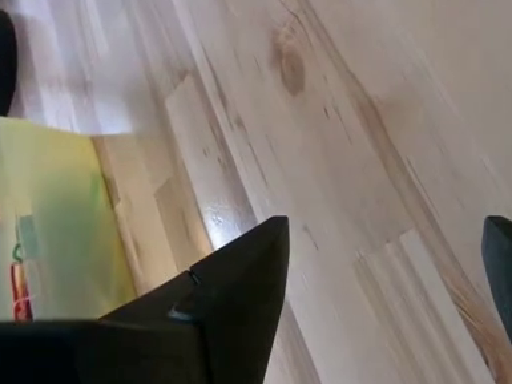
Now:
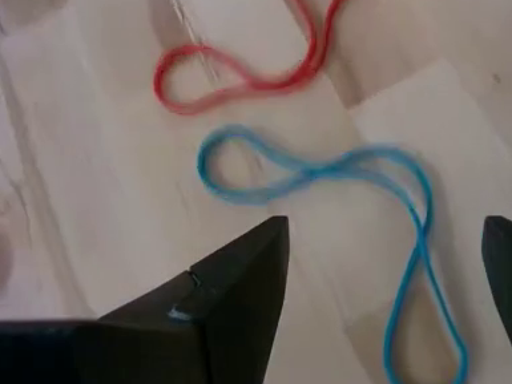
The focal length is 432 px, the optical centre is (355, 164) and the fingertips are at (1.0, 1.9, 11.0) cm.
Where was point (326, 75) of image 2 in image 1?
out of view
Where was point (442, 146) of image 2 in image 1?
out of view
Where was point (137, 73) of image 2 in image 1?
out of view
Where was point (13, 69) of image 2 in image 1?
out of view
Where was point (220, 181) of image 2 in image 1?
out of view
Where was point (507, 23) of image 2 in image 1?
out of view
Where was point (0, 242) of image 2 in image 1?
[293, 56]
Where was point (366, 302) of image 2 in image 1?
out of view
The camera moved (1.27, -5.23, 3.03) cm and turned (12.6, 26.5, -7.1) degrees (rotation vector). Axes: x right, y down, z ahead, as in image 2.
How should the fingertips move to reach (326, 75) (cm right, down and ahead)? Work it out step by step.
In image 1: out of view, so can't triangulate
Estimated depth ≈ 17.6 cm
Right of the camera = (x - centre x) * depth / focal length = (326 - 355) * 17.6 / 432 = -1.2 cm
Down from the camera = (y - centre y) * depth / focal length = (75 - 164) * 17.6 / 432 = -3.6 cm
Offset = (right, down, depth) - fingertips = (-1.2, -3.6, 17.6) - (1.0, 1.9, 11.0) = (-2.2, -5.5, 6.6) cm
If I closed now, would that point be between the fingertips? no
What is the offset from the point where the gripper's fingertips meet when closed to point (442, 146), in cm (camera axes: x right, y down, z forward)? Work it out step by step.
In image 1: out of view, so can't triangulate
Estimated depth ≈ 16.1 cm
Right of the camera = (x - centre x) * depth / focal length = (442 - 355) * 16.1 / 432 = 3.2 cm
Down from the camera = (y - centre y) * depth / focal length = (146 - 164) * 16.1 / 432 = -0.7 cm
Offset = (right, down, depth) - fingertips = (3.2, -0.7, 16.1) - (1.0, 1.9, 11.0) = (2.2, -2.6, 5.1) cm
If I closed now, would that point be between the fingertips? no
